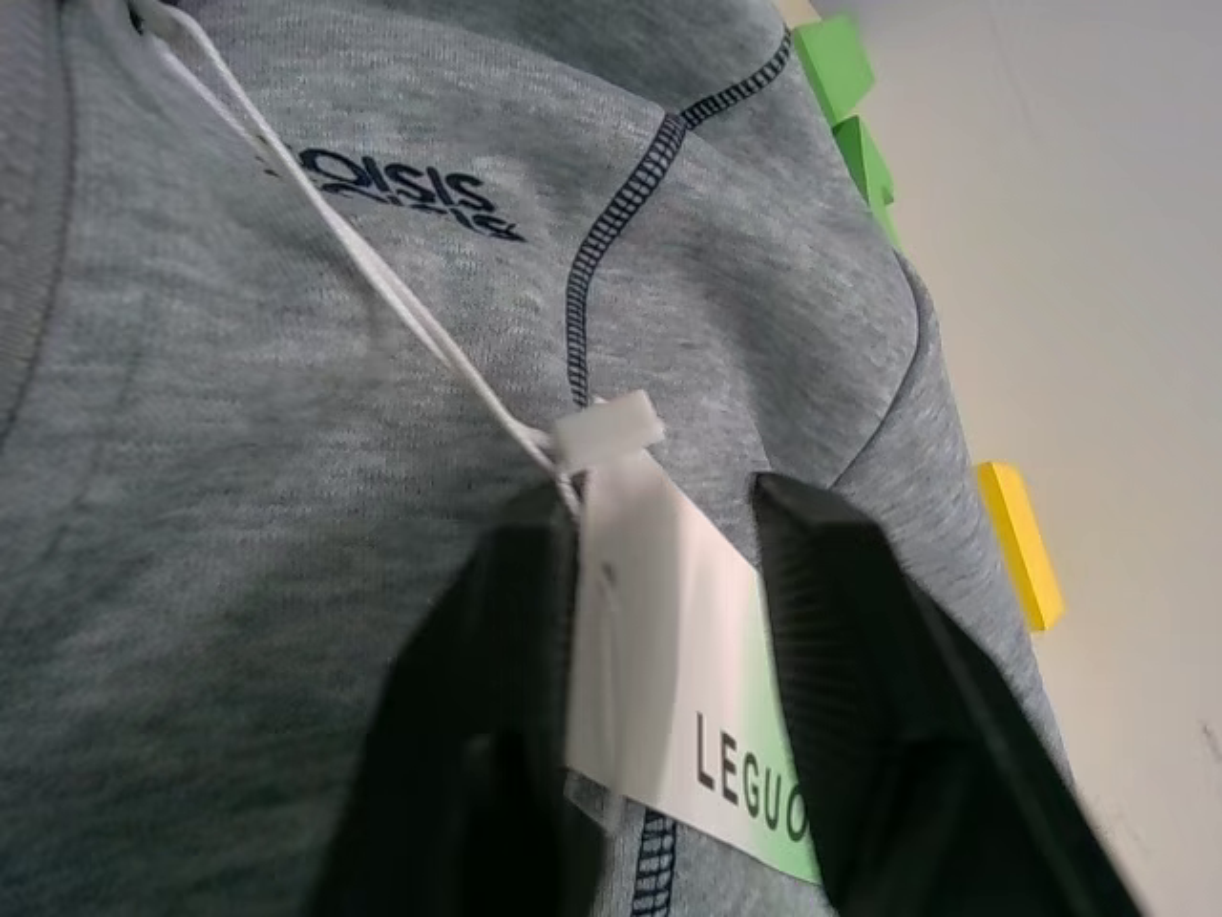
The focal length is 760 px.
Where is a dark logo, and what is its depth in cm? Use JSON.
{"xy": [401, 186], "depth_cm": 12.3}
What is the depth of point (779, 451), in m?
0.165
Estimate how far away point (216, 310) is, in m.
0.096
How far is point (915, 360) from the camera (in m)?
0.166
